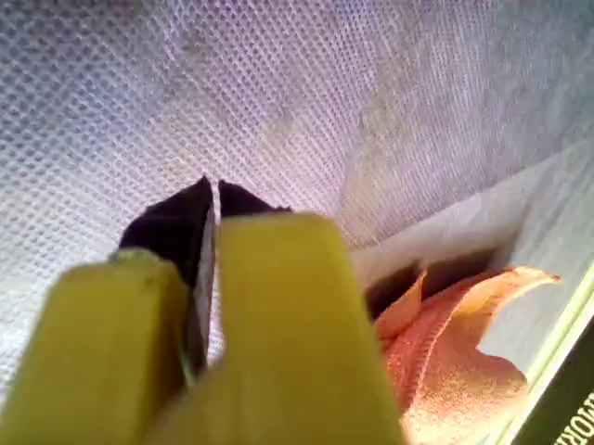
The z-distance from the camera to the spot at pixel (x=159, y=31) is 81 mm.
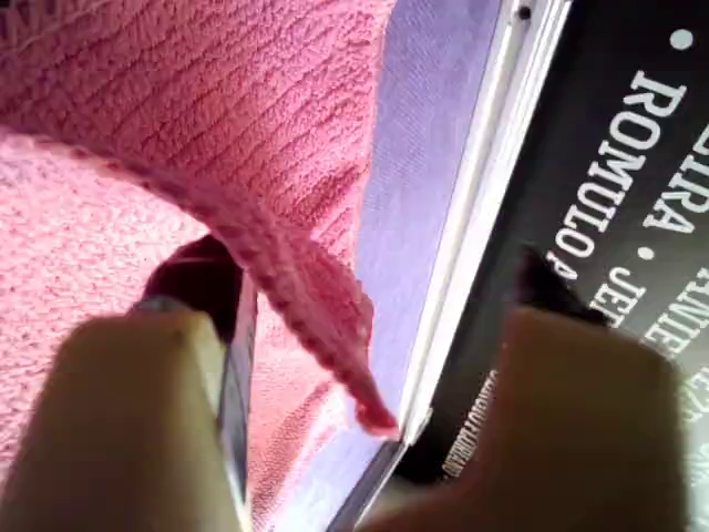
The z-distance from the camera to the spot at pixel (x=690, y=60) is 279 mm.
